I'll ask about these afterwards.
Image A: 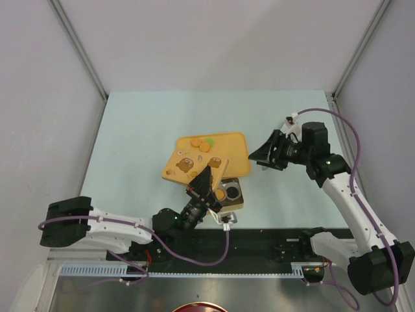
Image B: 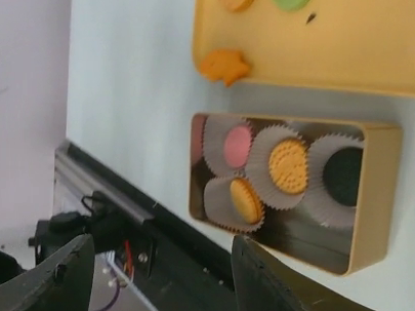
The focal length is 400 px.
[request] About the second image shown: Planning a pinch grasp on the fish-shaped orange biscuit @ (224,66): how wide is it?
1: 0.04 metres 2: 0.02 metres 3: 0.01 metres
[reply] 1
